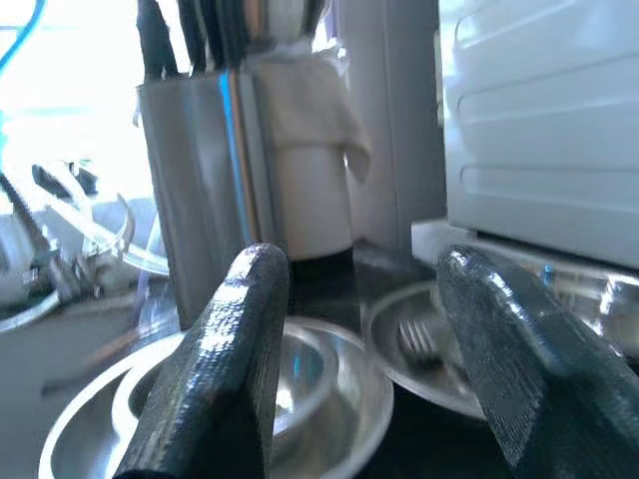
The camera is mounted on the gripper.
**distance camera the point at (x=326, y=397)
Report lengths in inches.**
about 8.2 in

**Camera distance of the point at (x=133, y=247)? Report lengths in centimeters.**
about 48.3 cm

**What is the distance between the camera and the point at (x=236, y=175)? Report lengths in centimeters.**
about 35.5 cm

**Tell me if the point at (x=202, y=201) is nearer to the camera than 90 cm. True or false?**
true

